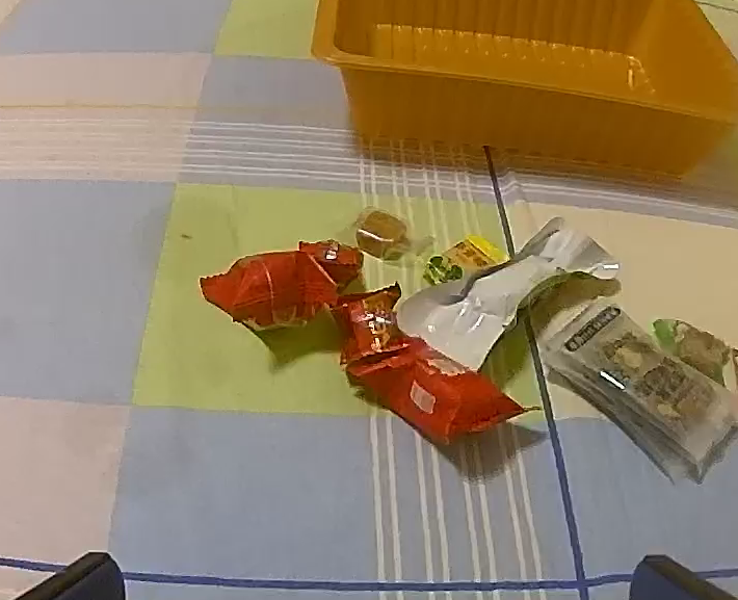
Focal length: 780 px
Of the spot at [730, 401] and the spot at [466, 152], which has the smaller depth?
the spot at [730, 401]
Which object, the spot at [60, 267] or the spot at [480, 229], has more distance to the camera?
the spot at [480, 229]
What is the distance between the camera and the spot at [417, 194], in centimetres?
~42.4 centimetres
